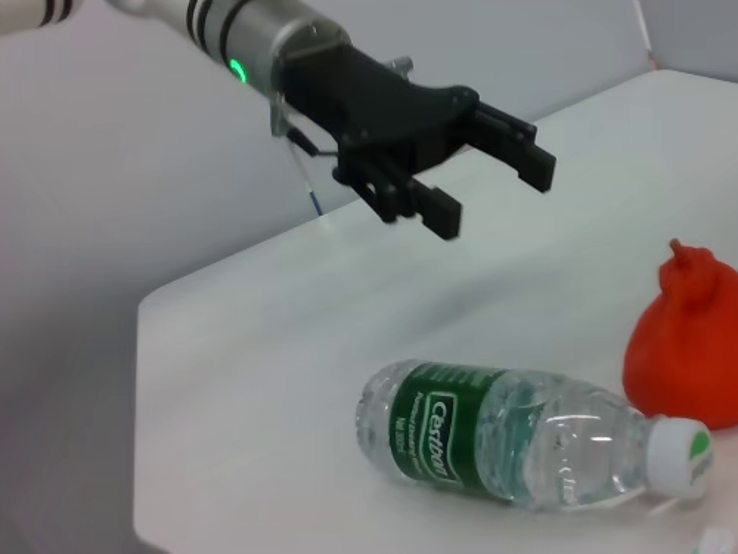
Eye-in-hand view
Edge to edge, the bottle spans 5.9 cm.
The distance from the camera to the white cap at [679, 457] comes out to 36.5 cm.
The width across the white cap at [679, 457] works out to 2.7 cm.
